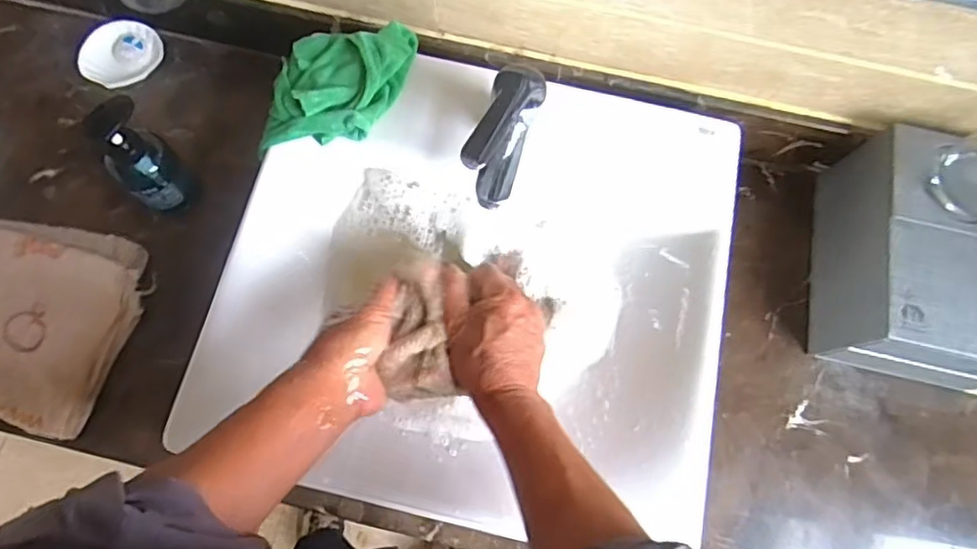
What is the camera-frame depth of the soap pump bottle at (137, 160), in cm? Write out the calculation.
Edges: (97, 105), (177, 208)
Physical size across the line of sight ≈ 14.5 cm
Size in the image = √((177 - 97)² + (208 - 105)²) = 130 px
Focal length ≈ 610 px
Distance = focal length · physical size / size in the image = 610 · 14.5 / 130 = 68.0 cm
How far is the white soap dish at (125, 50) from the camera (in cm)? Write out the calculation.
Edges: (77, 54), (164, 54)
Physical size across the line of sight ≈ 11.4 cm
Size in the image = 164 - 77 = 87 px
Distance = focal length · physical size / size in the image = 610 · 11.4 / 87 = 79.9 cm
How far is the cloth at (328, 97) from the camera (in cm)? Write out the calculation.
Edges: (260, 156), (415, 34)
Physical size across the line of sight ≈ 20.5 cm
Size in the image = √((415 - 260)² + (156 - 34)²) = 197 px
Distance = focal length · physical size / size in the image = 610 · 20.5 / 197 = 63.5 cm
